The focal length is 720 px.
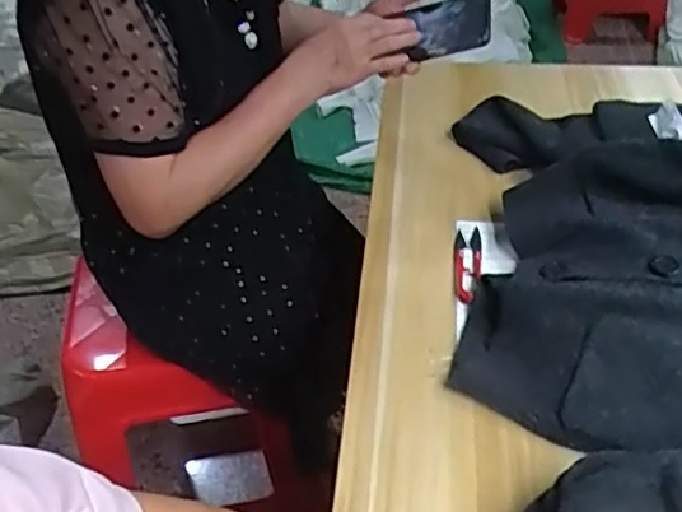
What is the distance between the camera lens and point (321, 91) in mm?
737

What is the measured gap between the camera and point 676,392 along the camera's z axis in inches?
22.68

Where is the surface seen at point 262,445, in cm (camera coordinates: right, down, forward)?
(-16.0, 38.5, 147.7)

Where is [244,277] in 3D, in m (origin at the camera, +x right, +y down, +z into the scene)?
(-0.114, 0.025, 0.862)

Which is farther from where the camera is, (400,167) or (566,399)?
(400,167)

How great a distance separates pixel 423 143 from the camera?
90.3cm

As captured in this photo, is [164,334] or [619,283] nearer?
[619,283]

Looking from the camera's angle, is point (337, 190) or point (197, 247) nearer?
point (197, 247)

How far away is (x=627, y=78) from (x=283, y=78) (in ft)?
1.88

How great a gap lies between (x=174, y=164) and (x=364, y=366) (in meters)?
0.26

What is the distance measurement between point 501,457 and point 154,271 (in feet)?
1.49

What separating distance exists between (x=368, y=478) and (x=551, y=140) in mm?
446

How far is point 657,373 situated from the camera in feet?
1.90

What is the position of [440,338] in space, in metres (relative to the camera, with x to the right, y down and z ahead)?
(0.092, 0.075, 0.664)

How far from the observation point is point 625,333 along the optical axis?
0.59 metres

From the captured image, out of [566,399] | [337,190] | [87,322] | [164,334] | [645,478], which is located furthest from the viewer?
[337,190]

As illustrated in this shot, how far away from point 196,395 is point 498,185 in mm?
474

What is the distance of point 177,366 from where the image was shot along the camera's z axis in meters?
0.92

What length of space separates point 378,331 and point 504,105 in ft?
1.23

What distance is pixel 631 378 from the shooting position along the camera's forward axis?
0.58m

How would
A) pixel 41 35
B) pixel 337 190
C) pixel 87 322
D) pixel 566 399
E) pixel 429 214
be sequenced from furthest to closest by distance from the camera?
pixel 337 190
pixel 87 322
pixel 429 214
pixel 41 35
pixel 566 399

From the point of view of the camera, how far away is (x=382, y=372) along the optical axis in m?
0.63

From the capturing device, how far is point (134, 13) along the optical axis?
65.4 cm
